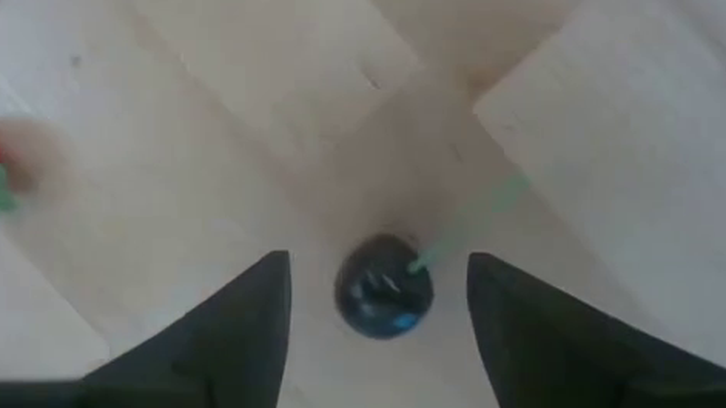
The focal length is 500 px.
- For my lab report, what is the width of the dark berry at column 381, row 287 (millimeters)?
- 24 millimeters
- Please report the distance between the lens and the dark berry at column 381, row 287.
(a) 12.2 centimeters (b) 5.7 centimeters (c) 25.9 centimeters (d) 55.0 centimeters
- (a)
